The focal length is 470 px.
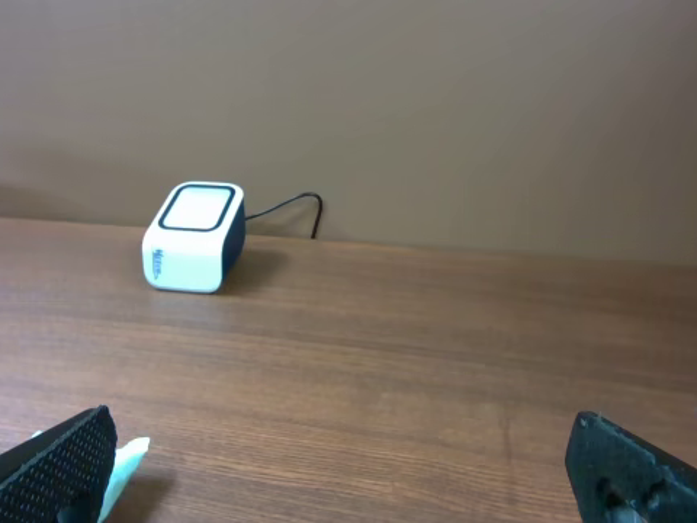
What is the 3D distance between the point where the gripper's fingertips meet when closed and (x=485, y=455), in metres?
0.258

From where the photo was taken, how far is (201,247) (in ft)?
1.575

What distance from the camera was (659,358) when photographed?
413 millimetres

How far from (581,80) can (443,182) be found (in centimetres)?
18.3

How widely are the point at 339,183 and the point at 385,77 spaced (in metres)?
0.139

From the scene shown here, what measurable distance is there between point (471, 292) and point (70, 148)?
55.9 centimetres

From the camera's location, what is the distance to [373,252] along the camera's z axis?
23.43 inches

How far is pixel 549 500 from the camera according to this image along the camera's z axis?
0.940 feet

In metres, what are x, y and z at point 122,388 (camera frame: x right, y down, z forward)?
(-0.179, 0.100, 0.368)

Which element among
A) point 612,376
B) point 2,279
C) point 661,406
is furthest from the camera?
point 2,279

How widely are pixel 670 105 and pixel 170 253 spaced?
55.6cm

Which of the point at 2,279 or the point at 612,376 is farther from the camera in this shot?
the point at 2,279

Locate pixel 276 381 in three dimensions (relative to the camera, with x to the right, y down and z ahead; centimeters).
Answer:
(-5.8, 9.6, 37.8)

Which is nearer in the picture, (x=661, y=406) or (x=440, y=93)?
(x=661, y=406)

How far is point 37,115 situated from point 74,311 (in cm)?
32.3

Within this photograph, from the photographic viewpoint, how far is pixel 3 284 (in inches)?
20.15

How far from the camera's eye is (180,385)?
0.373m

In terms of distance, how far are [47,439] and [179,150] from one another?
0.591m

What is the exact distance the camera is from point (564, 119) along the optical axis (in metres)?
0.532

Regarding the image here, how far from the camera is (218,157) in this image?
0.610 metres

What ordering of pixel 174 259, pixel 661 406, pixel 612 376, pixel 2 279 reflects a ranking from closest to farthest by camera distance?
pixel 661 406
pixel 612 376
pixel 174 259
pixel 2 279

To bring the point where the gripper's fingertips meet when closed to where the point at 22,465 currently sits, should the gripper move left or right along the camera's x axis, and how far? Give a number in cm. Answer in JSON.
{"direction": "left", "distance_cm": 4.6}

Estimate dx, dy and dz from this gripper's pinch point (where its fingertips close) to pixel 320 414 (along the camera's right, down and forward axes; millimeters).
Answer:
(-19, 79, 253)

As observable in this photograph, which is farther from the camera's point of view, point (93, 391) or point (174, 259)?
point (174, 259)

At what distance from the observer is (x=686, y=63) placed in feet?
1.611

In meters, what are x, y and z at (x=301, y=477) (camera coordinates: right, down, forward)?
(-0.030, 0.137, 0.298)

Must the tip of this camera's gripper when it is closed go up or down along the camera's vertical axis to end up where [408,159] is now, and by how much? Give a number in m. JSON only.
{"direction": "up", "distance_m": 0.159}
